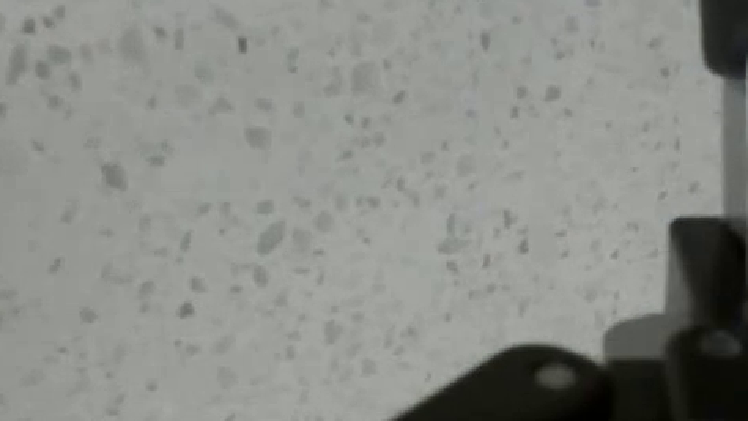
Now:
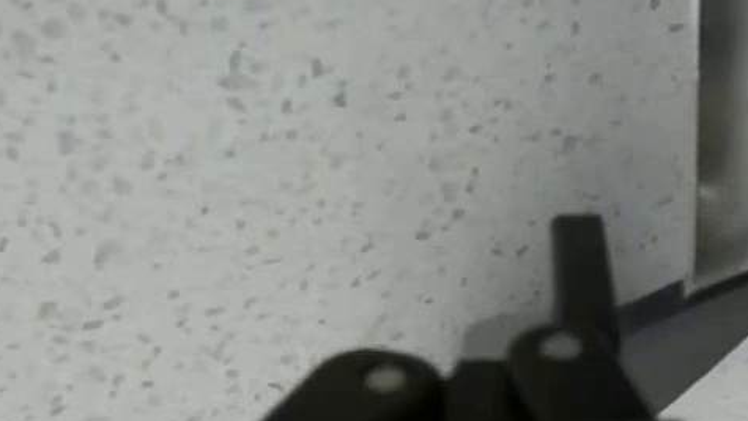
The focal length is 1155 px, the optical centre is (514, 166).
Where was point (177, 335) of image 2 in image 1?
out of view
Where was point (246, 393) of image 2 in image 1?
out of view
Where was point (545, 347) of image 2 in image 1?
on the gripper
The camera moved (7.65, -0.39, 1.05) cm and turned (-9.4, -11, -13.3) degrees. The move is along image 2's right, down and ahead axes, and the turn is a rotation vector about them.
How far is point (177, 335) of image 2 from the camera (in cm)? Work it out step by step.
Same point in image 1: out of view, so can't triangulate
Depth ≈ 22.0 cm
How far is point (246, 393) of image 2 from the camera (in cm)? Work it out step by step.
Same point in image 1: out of view, so can't triangulate
Depth ≈ 23.8 cm
